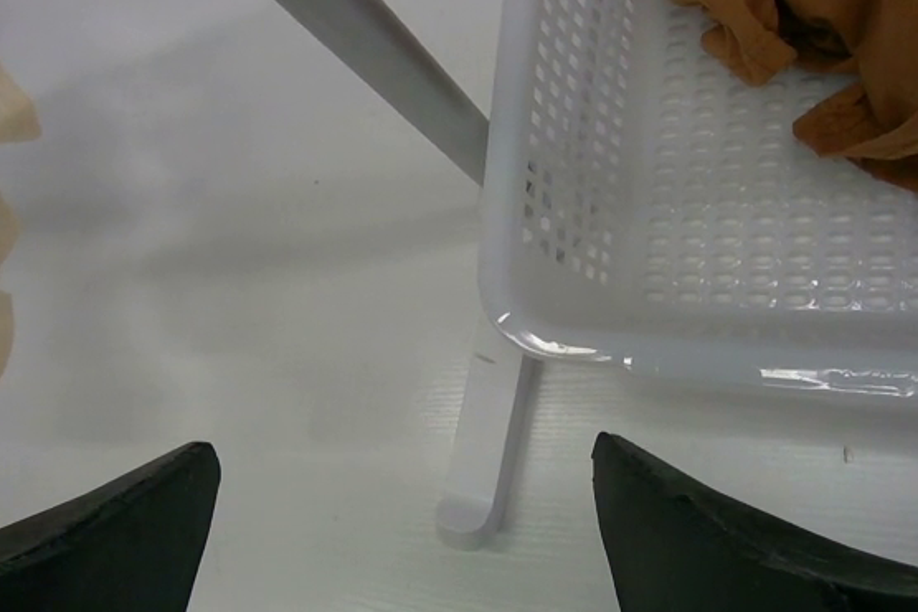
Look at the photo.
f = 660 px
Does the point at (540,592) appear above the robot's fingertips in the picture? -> No.
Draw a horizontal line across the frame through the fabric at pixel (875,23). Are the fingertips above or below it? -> The fingertips appear below the fabric at pixel (875,23) in the frame.
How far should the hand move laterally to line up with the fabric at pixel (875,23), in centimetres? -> 18.4 cm right or so.
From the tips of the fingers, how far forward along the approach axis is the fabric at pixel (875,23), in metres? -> Around 0.186 m to go.
